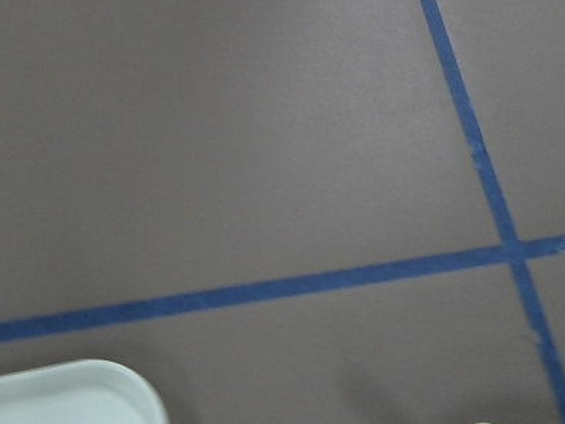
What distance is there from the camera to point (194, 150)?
35.6 centimetres

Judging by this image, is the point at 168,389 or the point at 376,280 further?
the point at 376,280

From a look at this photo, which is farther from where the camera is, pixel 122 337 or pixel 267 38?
pixel 267 38

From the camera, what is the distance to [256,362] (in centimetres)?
32.1

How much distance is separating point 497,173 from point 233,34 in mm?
169

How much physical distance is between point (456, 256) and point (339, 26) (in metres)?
0.151

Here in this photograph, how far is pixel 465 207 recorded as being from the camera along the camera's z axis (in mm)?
358

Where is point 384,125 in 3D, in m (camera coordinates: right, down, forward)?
(0.057, -0.049, 0.371)

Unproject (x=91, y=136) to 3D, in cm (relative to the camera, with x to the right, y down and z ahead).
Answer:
(-10.4, -4.1, 35.3)

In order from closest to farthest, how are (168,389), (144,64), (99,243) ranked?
(168,389)
(99,243)
(144,64)

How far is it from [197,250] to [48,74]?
13.3 cm

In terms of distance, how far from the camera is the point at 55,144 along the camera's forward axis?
35.0cm

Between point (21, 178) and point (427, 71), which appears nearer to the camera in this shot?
point (21, 178)

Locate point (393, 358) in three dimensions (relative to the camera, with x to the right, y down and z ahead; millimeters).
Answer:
(55, 72, 327)

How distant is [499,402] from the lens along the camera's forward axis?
1.066 feet

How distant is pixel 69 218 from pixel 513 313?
23.3 cm

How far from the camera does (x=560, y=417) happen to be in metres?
0.325

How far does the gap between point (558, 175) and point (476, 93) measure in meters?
0.064

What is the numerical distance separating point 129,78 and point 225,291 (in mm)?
134

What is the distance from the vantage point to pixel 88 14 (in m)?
0.378

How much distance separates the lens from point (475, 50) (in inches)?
15.47

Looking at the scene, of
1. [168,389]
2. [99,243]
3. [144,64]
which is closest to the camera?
[168,389]

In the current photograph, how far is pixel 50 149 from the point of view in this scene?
0.349 metres
